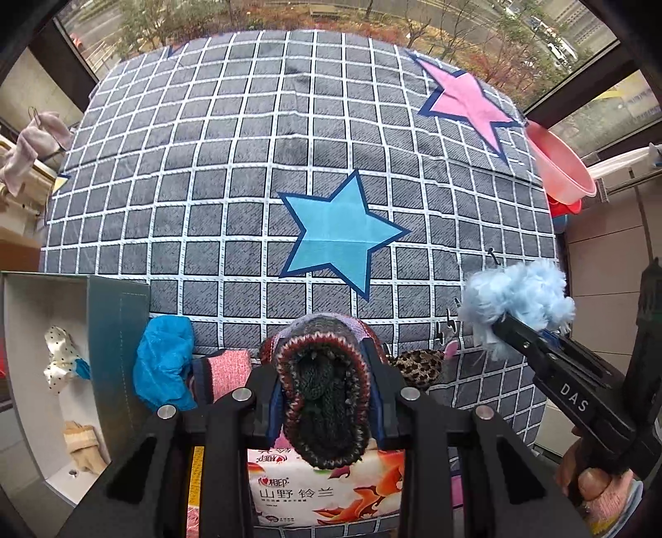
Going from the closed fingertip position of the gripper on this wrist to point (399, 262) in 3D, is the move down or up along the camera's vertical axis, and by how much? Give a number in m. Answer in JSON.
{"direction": "up", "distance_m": 0.056}

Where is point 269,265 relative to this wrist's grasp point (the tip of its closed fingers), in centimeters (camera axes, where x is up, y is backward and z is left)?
(5.2, -11.3, 5.3)

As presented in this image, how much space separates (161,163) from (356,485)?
0.40 m

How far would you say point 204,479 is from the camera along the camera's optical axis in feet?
0.14

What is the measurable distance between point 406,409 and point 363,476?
0.16 meters

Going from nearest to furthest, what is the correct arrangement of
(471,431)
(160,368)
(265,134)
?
1. (471,431)
2. (160,368)
3. (265,134)

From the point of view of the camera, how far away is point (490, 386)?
26.3 centimetres

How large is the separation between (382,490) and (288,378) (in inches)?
7.33

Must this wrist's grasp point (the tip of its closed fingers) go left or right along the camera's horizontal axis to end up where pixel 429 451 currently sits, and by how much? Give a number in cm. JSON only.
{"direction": "right", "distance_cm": 2.8}

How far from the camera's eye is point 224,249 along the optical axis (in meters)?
0.24

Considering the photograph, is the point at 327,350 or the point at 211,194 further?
the point at 211,194

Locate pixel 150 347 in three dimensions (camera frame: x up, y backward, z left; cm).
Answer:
(-5.4, -17.0, 14.5)

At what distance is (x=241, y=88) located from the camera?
10.23 inches

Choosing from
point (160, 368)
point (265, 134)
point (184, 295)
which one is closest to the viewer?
point (160, 368)

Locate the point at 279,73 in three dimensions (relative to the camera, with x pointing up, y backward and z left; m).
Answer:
(0.296, -0.266, 0.065)

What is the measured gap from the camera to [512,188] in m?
0.30

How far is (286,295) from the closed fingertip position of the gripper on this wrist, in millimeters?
120

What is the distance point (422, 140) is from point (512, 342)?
271mm

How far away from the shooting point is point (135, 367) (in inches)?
6.37

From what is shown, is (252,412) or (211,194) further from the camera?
(211,194)

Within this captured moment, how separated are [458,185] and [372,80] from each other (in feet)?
0.65

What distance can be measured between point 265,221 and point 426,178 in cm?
20.1

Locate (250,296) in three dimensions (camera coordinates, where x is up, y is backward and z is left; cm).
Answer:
(-1.3, -23.7, 7.1)

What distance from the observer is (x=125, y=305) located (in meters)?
0.16

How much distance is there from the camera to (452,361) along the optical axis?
25.6 centimetres

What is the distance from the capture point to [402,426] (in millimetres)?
66

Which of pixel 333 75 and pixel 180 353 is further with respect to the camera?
pixel 333 75
